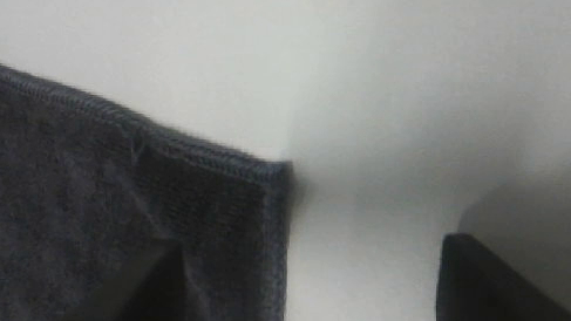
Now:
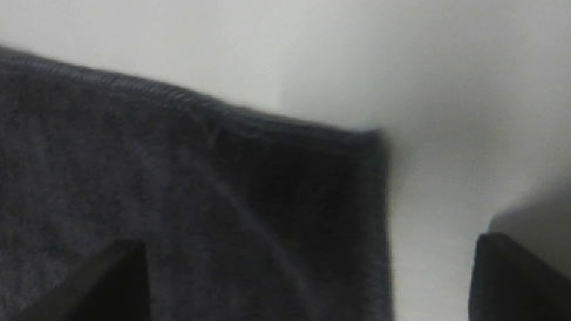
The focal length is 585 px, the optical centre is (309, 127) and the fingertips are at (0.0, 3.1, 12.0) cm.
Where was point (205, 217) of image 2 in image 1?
[122, 230]
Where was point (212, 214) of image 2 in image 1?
[129, 228]
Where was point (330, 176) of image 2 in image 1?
[241, 200]
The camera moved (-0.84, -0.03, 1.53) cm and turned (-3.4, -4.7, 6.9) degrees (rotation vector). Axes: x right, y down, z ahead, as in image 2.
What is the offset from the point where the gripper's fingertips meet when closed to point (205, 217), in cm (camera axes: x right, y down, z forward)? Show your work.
In image 1: (122, 230)
Lens distortion: small
With the camera's turn undone = (122, 230) rotated by (3.4, 4.7, -6.9) degrees = (186, 211)
Parallax in x = 186 - 205 = -19 px
Pixels from centre = 186 - 309 = -123 px
Depth = (focal length * move right - pixels from centre * move ahead) / parallax = (585 * (-0.84) - (-123) * 1.53) / (-19) = (-491.4 - (-188.19)) / (-19) = -303.21 / (-19) = 16.0 cm
Right of the camera = (x - centre x) * depth / focal length = (205 - 309) * 16.0 / 585 = -2.8 cm
Down from the camera = (y - centre y) * depth / focal length = (217 - 127) * 16.0 / 585 = 2.5 cm
From the fingertips = (right, down, depth) - fingertips = (-2.8, 2.5, 16.0) - (0.0, 3.1, 12.0) = (-2.8, -0.6, 4.0) cm
Between the fingers? no
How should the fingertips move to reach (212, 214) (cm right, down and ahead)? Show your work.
In image 1: (129, 228)
Lens distortion: small
With the camera's turn undone = (129, 228) rotated by (3.4, 4.7, -6.9) degrees = (193, 208)
Parallax in x = 193 - 212 = -19 px
Pixels from centre = 193 - 309 = -116 px
Depth = (focal length * move right - pixels from centre * move ahead) / parallax = (585 * (-0.84) - (-116) * 1.53) / (-19) = (-491.4 - (-177.48)) / (-19) = -313.92 / (-19) = 16.5 cm
Right of the camera = (x - centre x) * depth / focal length = (212 - 309) * 16.5 / 585 = -2.7 cm
Down from the camera = (y - centre y) * depth / focal length = (214 - 127) * 16.5 / 585 = 2.5 cm
From the fingertips = (right, down, depth) - fingertips = (-2.7, 2.5, 16.5) - (0.0, 3.1, 12.0) = (-2.7, -0.6, 4.5) cm
Between the fingers? no
